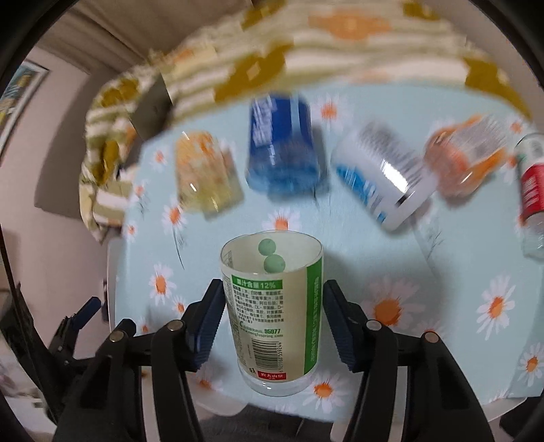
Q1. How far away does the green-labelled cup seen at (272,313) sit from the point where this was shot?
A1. ~8.7 centimetres

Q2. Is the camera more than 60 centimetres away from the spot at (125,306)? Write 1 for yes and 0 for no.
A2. 0

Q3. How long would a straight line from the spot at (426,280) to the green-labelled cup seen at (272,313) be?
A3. ~15.0 centimetres

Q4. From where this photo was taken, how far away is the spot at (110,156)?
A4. ~75.2 centimetres

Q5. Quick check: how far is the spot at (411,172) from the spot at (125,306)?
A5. ~42.9 centimetres

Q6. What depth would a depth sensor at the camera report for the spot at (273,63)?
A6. ~46.0 centimetres

